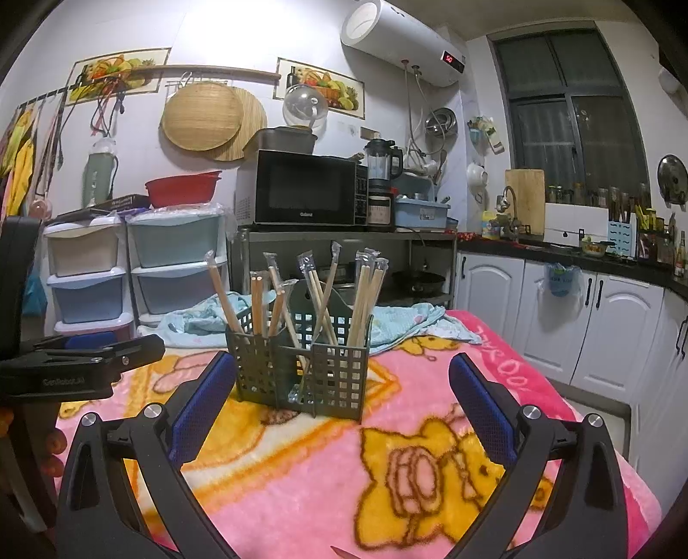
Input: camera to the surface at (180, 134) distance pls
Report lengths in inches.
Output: Around 33.2 in
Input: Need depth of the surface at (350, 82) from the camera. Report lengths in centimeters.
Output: Around 128.8 cm
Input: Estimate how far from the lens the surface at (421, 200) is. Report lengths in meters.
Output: Around 1.324 m
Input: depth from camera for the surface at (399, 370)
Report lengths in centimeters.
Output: Around 41.6 cm
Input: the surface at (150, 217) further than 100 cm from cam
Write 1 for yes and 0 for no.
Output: 0
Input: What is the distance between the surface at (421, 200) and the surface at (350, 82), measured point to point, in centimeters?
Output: Around 86.2 cm
